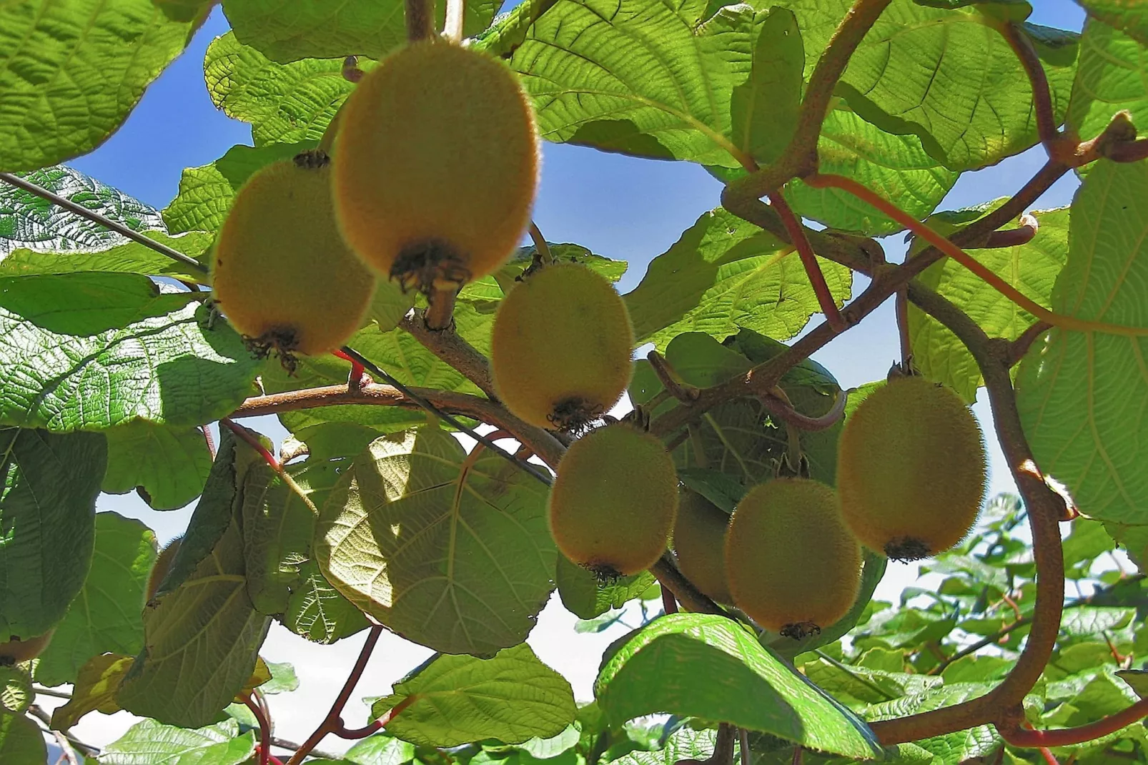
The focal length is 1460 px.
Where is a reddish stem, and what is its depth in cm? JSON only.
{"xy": [808, 262], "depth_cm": 49.8}
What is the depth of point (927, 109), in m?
0.515
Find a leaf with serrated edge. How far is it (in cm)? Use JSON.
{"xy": [439, 543], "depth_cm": 60.4}
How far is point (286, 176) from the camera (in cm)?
41.4
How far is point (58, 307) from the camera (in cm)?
48.2
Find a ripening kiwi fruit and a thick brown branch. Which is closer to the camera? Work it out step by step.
Ripening kiwi fruit: at (437, 166), depth ≈ 35.5 cm
Thick brown branch: at (404, 402), depth ≈ 59.1 cm
Depths: 35.5 < 59.1
Closer: ripening kiwi fruit
